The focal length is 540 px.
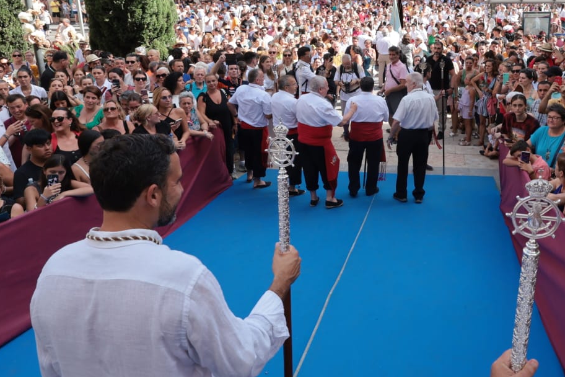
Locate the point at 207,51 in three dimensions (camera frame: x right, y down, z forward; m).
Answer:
(-1.99, -3.86, 15.13)

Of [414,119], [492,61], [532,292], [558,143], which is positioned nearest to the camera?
[532,292]

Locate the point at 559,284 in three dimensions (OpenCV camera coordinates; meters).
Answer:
(2.04, 0.70, 3.86)

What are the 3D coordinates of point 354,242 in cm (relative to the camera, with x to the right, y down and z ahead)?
(81, 55, 595)

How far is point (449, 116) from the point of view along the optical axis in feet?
34.9

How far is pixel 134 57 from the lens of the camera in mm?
11133

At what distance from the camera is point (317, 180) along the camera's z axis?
703 centimetres

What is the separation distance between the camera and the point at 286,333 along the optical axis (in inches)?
88.9

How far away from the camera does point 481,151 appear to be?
8.79 meters

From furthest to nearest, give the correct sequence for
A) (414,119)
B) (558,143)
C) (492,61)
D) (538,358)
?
(492,61)
(414,119)
(558,143)
(538,358)

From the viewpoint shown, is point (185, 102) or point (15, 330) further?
point (185, 102)

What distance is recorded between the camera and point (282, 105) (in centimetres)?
679

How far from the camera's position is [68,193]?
17.2 feet

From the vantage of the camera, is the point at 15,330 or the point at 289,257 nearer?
the point at 289,257

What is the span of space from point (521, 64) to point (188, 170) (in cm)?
545

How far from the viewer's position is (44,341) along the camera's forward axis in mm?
2207

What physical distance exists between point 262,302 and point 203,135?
4.93 m

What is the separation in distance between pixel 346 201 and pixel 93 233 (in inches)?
204

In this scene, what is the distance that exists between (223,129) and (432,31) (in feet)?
35.7

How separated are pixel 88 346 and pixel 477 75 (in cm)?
820

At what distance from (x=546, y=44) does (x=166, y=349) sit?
34.5 ft

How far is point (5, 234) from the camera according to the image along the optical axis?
4652 mm
